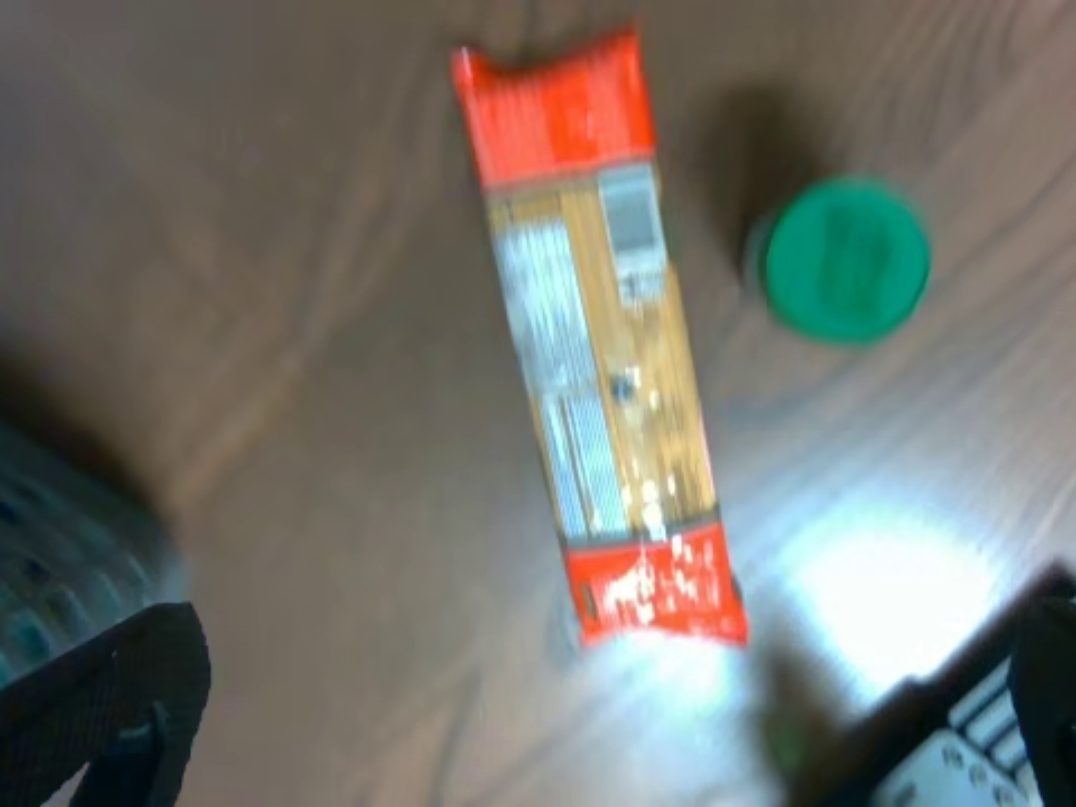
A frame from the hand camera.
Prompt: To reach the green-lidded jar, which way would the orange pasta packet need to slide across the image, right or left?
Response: right

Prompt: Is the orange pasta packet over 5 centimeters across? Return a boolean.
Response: true

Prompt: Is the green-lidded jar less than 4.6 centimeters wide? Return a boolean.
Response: false

